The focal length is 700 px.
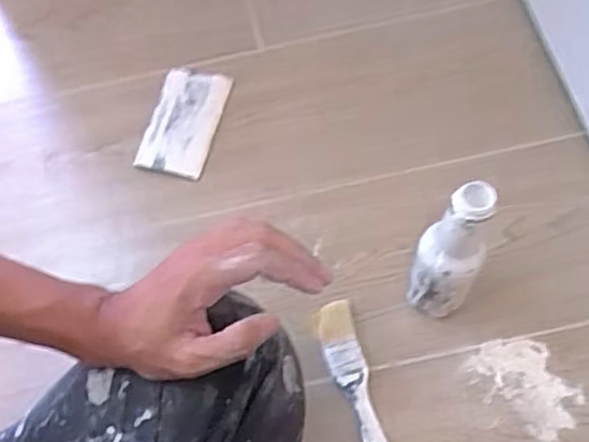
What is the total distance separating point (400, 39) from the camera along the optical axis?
2.673 ft

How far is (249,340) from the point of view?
1.389 ft

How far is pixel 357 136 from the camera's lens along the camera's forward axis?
763 mm

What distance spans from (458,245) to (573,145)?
0.891 feet

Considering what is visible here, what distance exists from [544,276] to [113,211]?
0.439 meters

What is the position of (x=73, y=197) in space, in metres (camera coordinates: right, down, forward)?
(-0.235, -0.024, 0.727)

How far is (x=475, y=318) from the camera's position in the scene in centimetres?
67.1

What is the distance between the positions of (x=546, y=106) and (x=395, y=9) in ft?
0.655

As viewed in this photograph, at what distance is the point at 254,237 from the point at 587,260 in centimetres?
41.7

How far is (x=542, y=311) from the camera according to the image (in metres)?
0.676

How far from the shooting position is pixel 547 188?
73.0 cm

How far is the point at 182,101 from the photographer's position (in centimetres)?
77.0

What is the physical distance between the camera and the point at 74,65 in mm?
796

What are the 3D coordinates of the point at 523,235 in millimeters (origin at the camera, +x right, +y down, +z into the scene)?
(225, 16, 710)

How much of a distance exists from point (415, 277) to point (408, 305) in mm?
62

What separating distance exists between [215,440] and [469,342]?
1.004 feet

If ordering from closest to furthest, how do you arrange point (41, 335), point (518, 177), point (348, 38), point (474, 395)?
point (41, 335) → point (474, 395) → point (518, 177) → point (348, 38)

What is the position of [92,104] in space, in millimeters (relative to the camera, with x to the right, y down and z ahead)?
(-225, -129, 773)

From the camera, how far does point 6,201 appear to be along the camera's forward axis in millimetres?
724

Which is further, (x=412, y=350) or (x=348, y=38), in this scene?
(x=348, y=38)

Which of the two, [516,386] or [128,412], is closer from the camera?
[128,412]

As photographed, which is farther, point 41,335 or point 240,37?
point 240,37

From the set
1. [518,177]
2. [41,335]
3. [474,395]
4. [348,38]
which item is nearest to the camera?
[41,335]
